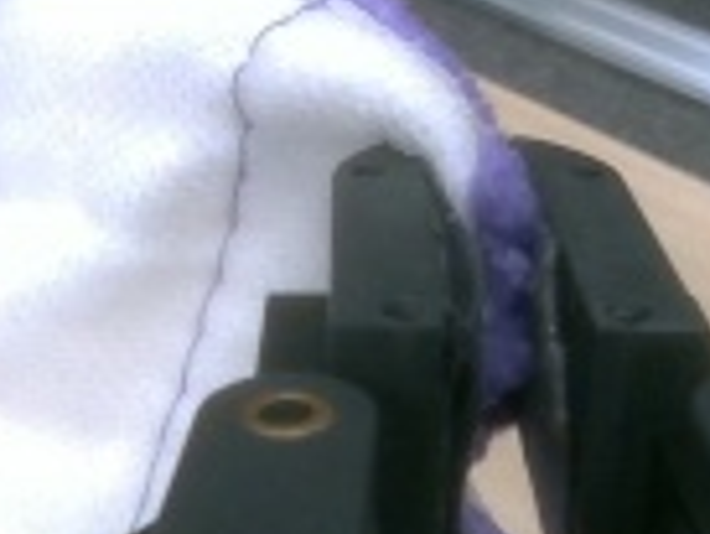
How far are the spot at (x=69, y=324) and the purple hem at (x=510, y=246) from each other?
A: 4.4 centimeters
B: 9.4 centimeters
A
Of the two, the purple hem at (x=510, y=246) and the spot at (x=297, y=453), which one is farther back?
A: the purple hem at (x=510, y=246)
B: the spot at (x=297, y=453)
A
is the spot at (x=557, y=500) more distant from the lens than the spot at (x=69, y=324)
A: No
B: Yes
A
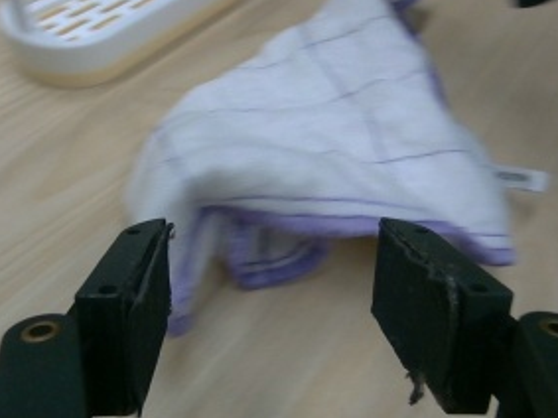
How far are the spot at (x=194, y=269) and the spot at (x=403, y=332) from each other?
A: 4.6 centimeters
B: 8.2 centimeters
B
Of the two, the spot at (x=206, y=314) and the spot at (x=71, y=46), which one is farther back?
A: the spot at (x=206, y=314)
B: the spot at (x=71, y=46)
B
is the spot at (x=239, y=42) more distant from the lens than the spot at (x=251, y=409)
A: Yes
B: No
A
